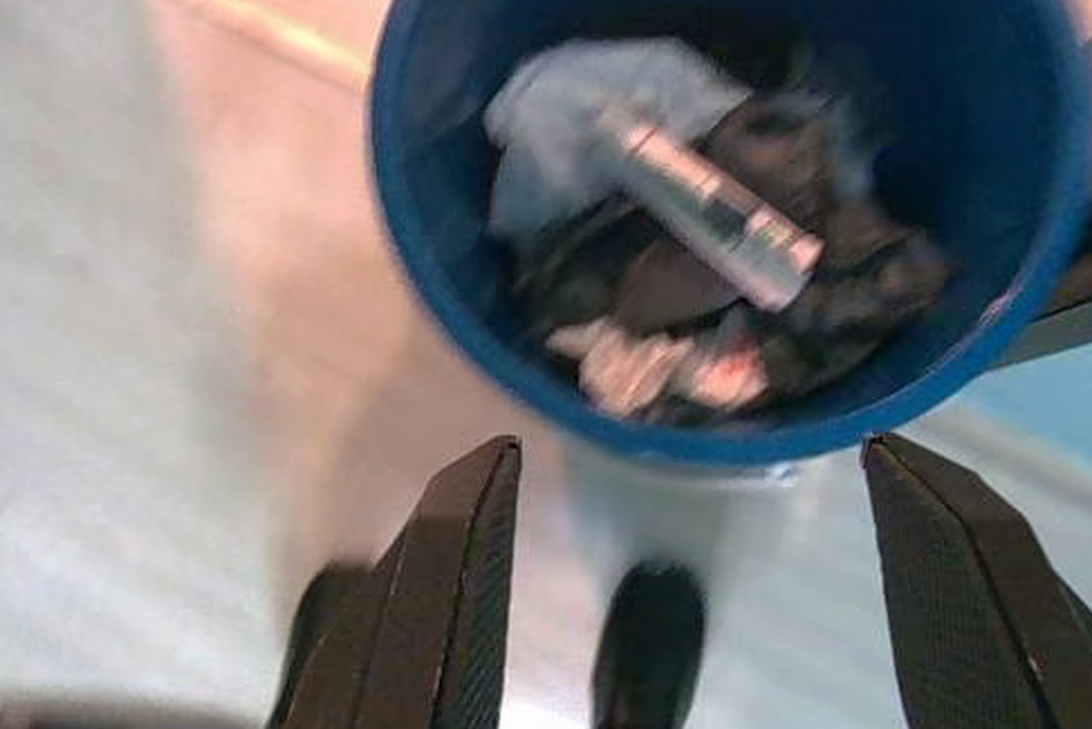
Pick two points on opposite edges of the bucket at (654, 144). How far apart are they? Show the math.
Actual span ≈ 28.4 cm
Endpoints: (373, 144), (1088, 144)
Apparent span = 1088 − 373 = 715 px
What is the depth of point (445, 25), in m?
0.398
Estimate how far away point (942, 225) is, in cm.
46.1
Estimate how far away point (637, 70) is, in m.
0.473
